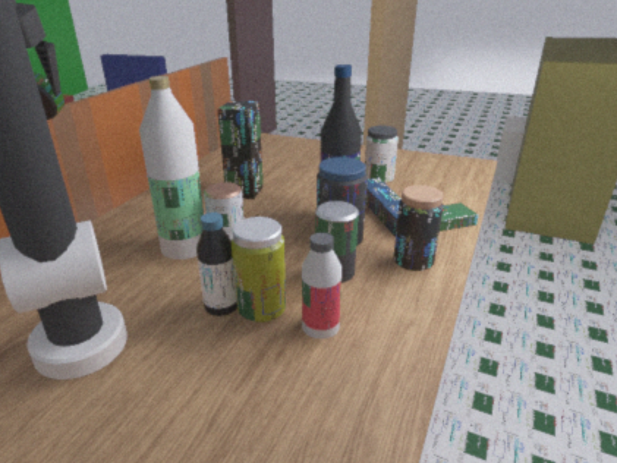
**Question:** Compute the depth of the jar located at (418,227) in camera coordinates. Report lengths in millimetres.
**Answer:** 747

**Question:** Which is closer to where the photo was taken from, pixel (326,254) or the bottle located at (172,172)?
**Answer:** pixel (326,254)

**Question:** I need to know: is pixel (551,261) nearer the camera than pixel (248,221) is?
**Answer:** Nope

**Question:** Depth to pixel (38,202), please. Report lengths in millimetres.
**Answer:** 474

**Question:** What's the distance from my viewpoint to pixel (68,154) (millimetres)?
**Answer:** 937

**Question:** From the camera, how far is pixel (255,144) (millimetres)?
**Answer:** 1008

